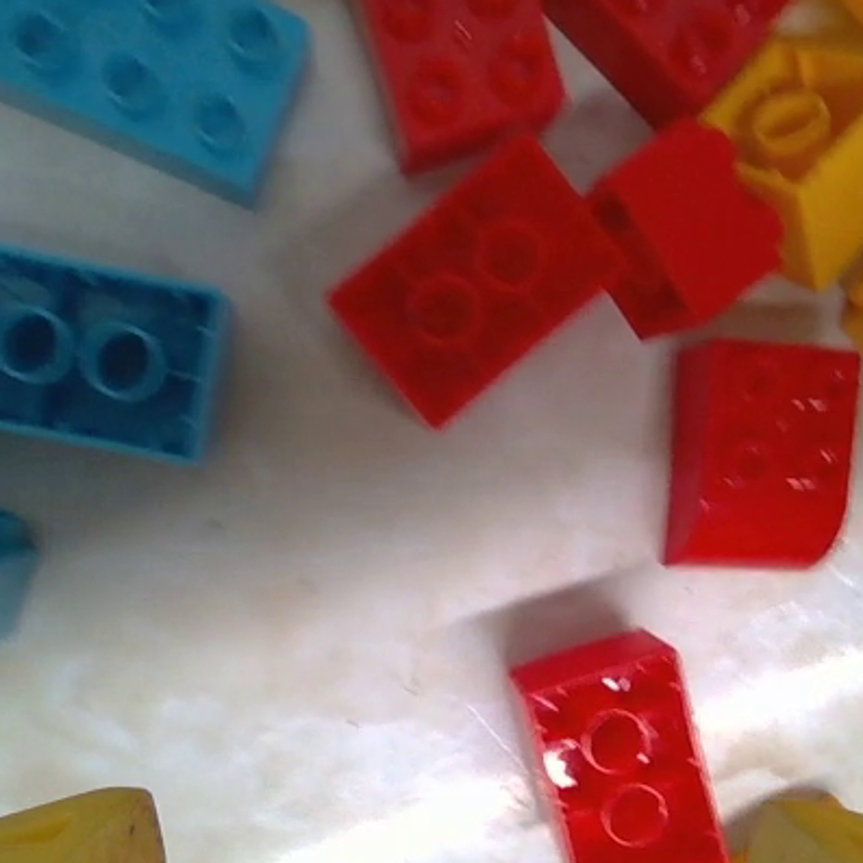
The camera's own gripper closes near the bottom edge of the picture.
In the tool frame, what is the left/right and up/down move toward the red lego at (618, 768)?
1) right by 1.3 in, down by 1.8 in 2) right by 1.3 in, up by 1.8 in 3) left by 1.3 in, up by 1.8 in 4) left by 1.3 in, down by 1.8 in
1)

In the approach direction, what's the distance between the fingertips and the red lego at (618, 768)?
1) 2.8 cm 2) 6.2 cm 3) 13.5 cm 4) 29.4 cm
2)

